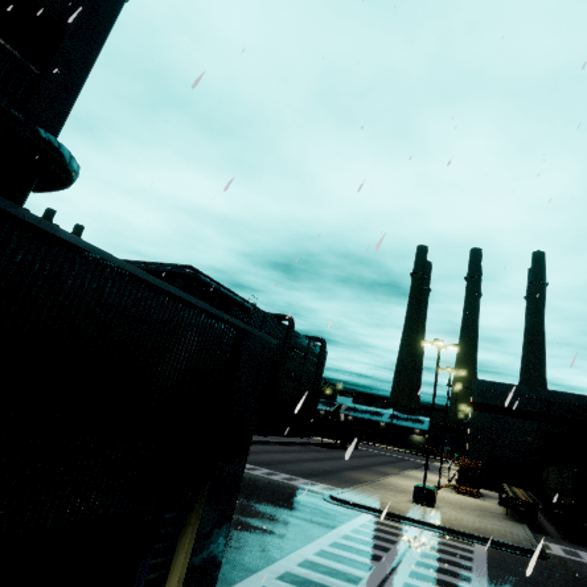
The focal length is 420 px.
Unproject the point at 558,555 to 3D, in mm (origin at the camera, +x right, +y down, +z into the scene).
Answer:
(13002, 12811, 19917)

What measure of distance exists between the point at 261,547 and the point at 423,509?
46.4ft

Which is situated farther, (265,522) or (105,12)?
(265,522)

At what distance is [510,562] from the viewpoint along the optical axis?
17225 millimetres

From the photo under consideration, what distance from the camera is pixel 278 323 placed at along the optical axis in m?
59.7

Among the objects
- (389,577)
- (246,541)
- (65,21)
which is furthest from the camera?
(246,541)

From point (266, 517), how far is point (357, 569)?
17.2 feet

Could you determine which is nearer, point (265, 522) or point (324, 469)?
point (265, 522)

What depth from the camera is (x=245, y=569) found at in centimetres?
1204

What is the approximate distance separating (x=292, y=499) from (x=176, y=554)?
1773 centimetres

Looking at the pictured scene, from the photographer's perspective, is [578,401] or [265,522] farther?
[578,401]

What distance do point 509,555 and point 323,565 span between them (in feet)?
34.4

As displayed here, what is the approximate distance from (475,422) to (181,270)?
3418cm

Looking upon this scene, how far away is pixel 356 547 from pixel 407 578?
2.64m

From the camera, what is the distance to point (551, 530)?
26.8 meters

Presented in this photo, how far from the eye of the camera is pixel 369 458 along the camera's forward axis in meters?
58.3

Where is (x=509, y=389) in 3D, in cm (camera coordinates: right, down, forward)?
(2365, 1049, 4397)

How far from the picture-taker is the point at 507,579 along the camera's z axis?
48.7ft

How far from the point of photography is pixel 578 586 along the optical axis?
50.8ft

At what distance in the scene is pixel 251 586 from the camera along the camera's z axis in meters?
11.0

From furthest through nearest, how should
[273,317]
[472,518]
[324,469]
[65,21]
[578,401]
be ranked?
[273,317] > [578,401] > [324,469] > [472,518] > [65,21]

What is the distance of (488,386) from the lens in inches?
1768

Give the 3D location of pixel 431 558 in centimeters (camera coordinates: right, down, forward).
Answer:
(528, 991, 1590)
